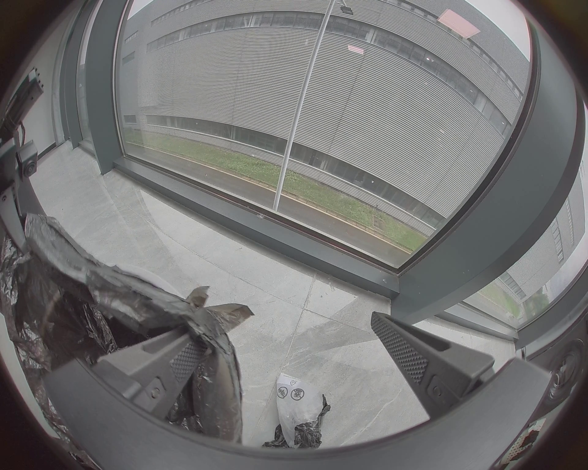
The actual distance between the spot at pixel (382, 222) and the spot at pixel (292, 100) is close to 35.9 cm.
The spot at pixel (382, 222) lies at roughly 38.2 cm from the camera.
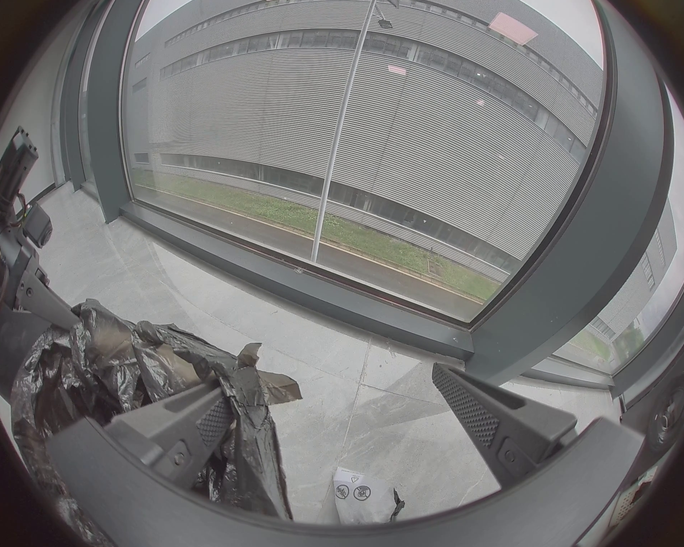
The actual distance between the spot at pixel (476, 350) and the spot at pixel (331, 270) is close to 39.8 cm.
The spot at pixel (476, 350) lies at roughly 35.8 cm from the camera.
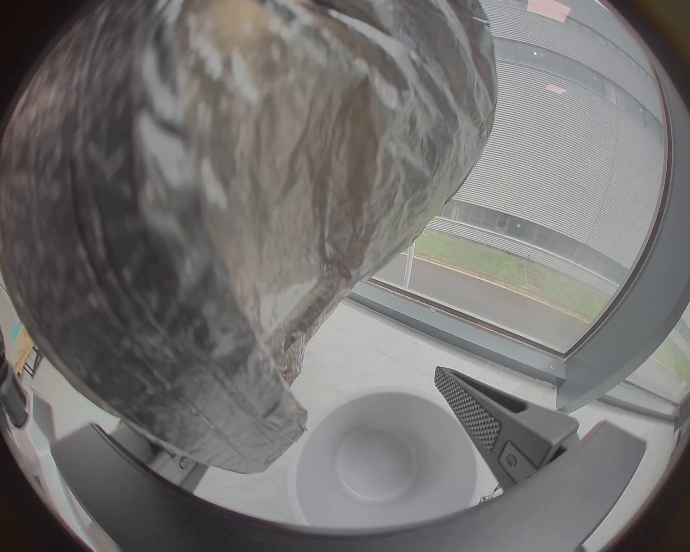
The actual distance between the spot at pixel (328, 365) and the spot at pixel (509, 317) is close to 53.2 cm.
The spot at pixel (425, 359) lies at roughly 45.8 cm from the camera.
